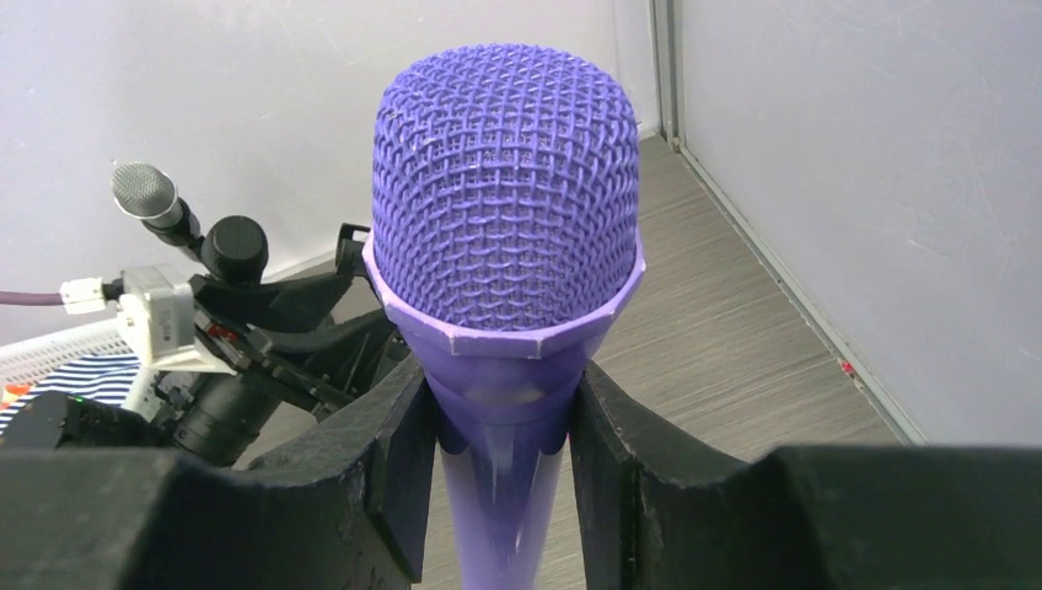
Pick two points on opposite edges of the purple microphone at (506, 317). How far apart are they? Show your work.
Actual size: about 3.6 cm
Opposite edges: (396, 323), (619, 311)
Size in the image = sqrt((619 - 396)^2 + (323 - 311)^2) = 223 px
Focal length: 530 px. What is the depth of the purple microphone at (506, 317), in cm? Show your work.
Distance = focal length * actual size / size in the image = 530 * 3.6 / 223 = 8.6 cm
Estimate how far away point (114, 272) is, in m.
0.76
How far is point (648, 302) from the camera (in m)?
0.59
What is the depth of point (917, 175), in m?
0.38
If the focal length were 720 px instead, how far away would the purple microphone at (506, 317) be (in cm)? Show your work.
Distance = focal length * actual size / size in the image = 720 * 3.6 / 223 = 11.6 cm
